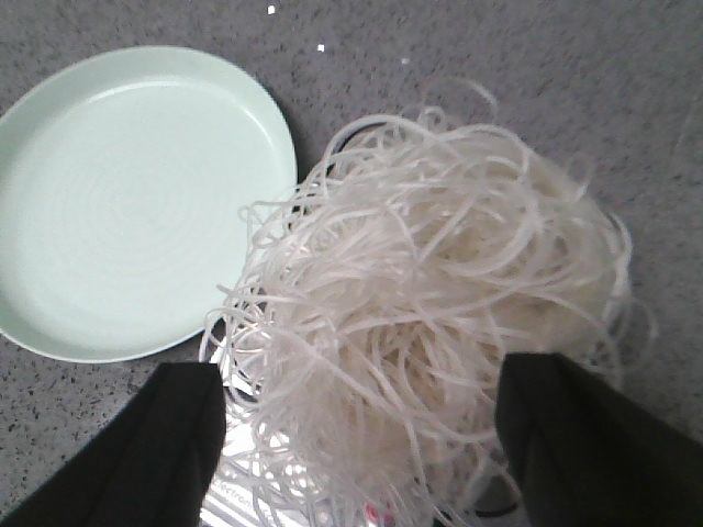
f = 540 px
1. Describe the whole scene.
A pale green round plate with nothing on it sits on a dark grey speckled surface, next to a big tangled heap of thin, whitish strands that look like dry noodles. The heap lies over something with a printed, light-coloured part that shows at the bottom. Two dark gripper fingers reach in from the bottom of the picture, on either side of the heap.
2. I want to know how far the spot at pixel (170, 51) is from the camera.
32.6cm.
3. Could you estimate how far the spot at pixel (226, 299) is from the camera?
27.0cm, roughly.
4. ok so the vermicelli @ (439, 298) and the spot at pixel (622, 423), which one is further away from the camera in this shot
Probably the vermicelli @ (439, 298).
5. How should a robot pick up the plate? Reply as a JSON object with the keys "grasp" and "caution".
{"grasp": "Pinch the rim on the side that is clear of other things, with one finger above and one below the edge, then lift slowly.", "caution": "Keep it level, avoid squeezing hard in case it is brittle, and don't snag the strands beside it."}
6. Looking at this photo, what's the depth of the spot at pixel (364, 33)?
34.6cm from the camera.
